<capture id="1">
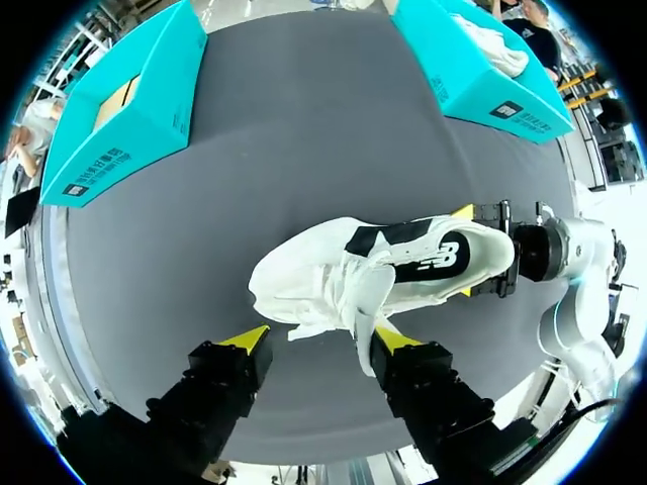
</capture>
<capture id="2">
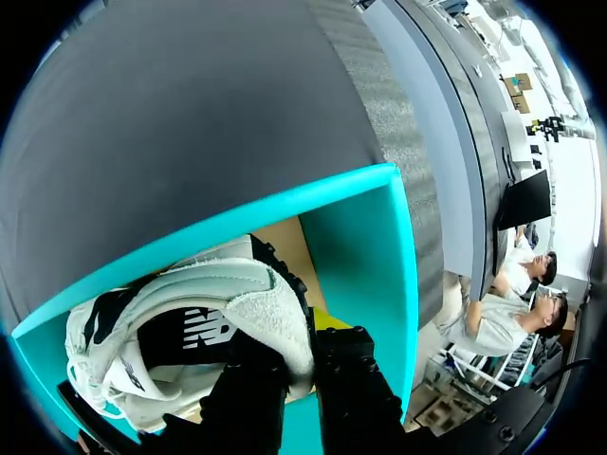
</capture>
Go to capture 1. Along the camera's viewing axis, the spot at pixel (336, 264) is 7.7 inches out.
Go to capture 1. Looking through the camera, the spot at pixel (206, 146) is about 9.8 inches away.
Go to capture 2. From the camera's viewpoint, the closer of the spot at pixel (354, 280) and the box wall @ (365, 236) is the box wall @ (365, 236).
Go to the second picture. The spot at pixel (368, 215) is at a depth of 3.9 inches.
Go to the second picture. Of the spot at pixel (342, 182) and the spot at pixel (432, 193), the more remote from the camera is the spot at pixel (432, 193).
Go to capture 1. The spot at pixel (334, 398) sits 10.8 inches from the camera.
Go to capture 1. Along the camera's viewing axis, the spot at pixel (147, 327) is 10.2 inches out.
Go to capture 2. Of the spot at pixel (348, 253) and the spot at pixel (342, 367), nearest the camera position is the spot at pixel (342, 367).
